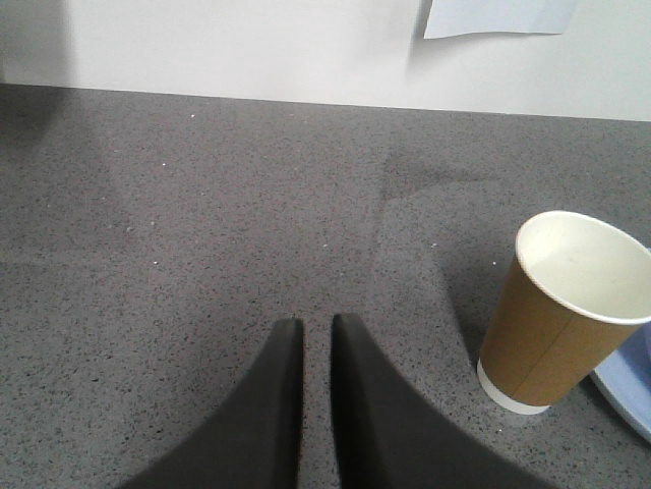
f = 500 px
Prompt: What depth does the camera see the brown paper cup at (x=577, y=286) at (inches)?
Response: 14.0 inches

